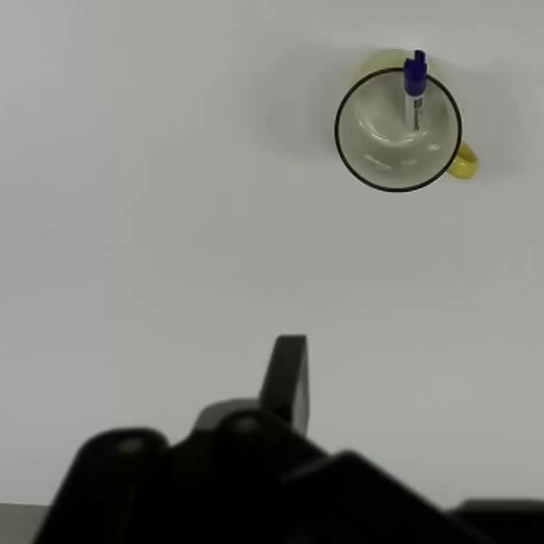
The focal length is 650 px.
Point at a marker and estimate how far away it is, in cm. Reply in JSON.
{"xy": [416, 83], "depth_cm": 44.6}
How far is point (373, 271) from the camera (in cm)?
65.9
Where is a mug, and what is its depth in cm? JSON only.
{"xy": [370, 123], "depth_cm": 54.8}
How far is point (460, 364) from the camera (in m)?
0.719
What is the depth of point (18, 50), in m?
0.554
